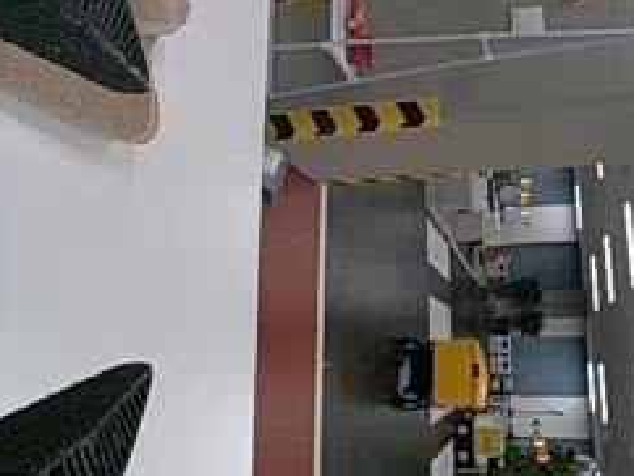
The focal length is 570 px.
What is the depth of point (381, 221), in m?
4.71
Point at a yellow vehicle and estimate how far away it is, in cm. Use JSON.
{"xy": [444, 364], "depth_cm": 467.2}
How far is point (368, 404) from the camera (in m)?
3.98
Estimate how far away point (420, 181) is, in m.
6.68
